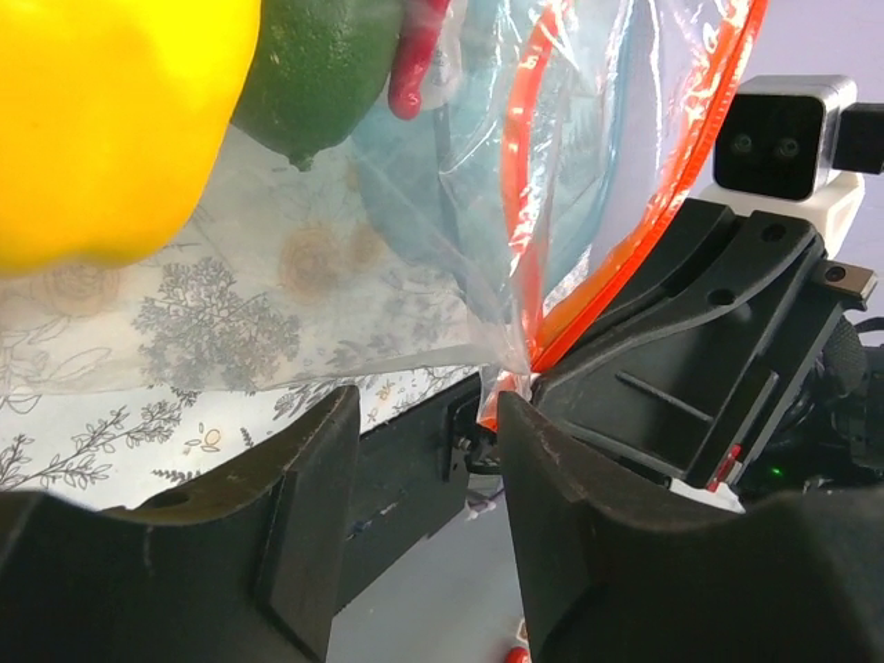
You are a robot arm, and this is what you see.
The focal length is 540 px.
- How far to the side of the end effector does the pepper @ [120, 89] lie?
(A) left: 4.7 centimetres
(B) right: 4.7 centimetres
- A
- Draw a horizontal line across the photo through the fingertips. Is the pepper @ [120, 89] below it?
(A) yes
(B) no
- B
